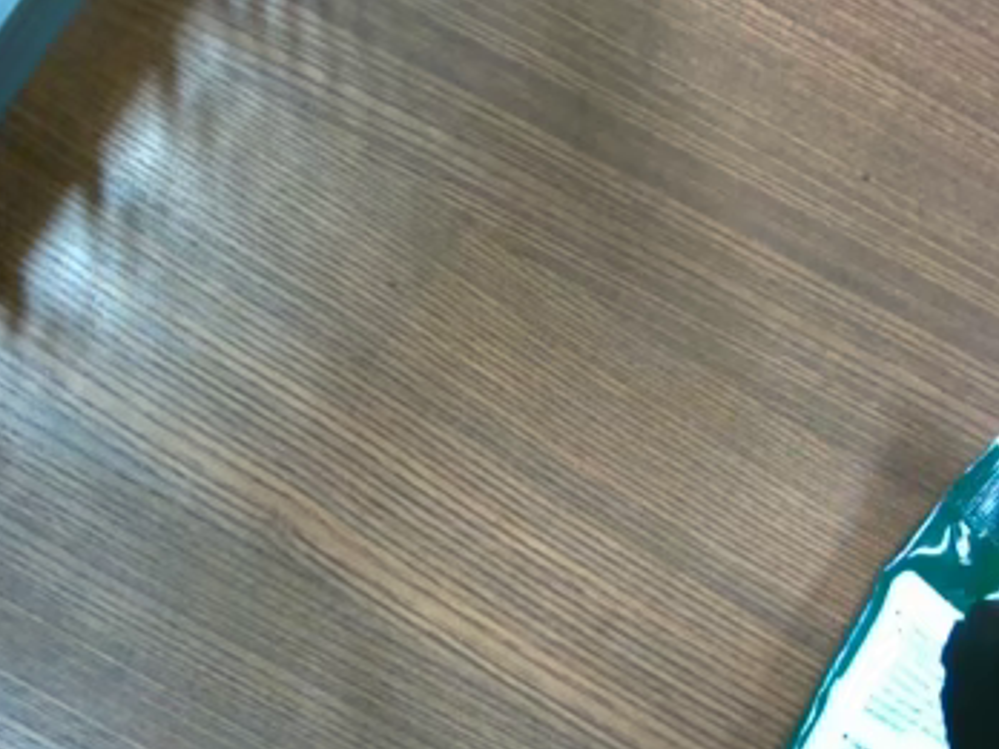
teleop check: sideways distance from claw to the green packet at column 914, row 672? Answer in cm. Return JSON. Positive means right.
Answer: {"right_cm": 11.7}
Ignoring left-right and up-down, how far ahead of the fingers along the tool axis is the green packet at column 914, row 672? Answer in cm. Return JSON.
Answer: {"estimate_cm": 10.5}
